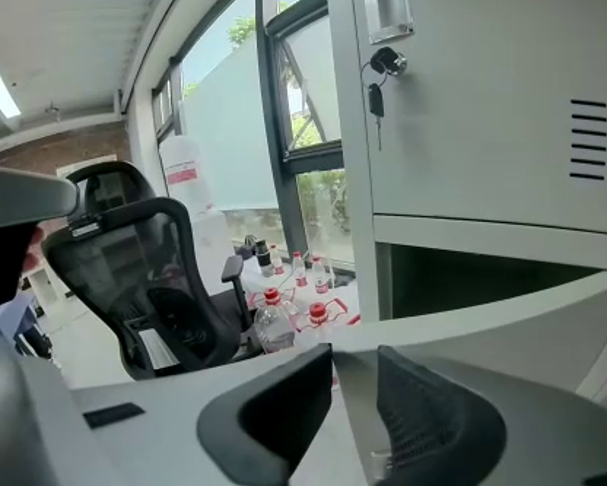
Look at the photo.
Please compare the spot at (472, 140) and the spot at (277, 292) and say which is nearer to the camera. spot at (472, 140)
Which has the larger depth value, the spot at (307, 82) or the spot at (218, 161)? spot at (218, 161)
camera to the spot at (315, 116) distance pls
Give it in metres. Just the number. 1.21
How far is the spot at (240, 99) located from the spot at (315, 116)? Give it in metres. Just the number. 0.69
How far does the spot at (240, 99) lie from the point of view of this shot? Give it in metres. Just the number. 1.49
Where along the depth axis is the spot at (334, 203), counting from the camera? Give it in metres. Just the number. 1.25
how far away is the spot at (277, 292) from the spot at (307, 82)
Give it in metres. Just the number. 1.18
